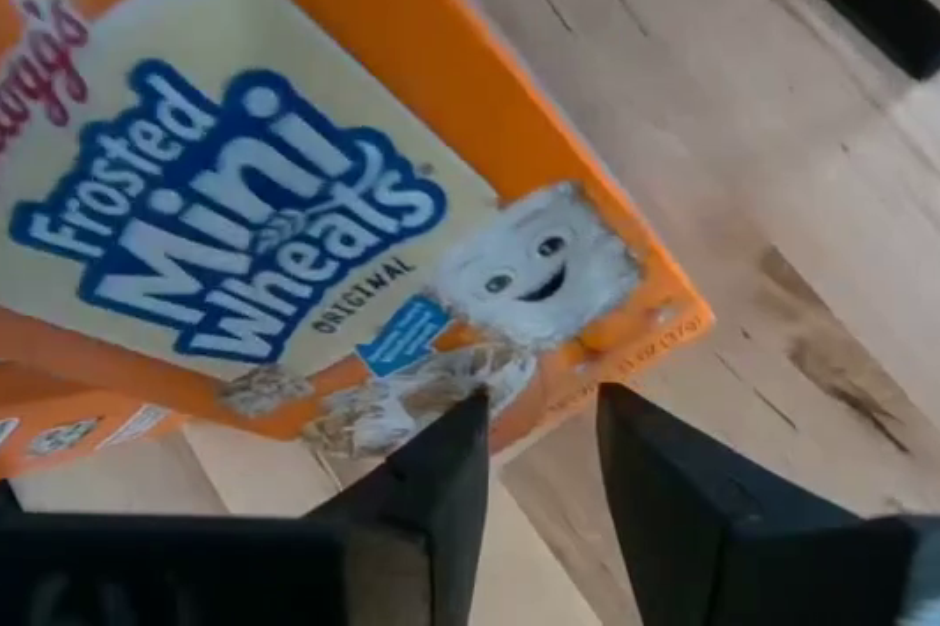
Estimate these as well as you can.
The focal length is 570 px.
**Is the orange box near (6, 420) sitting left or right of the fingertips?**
left

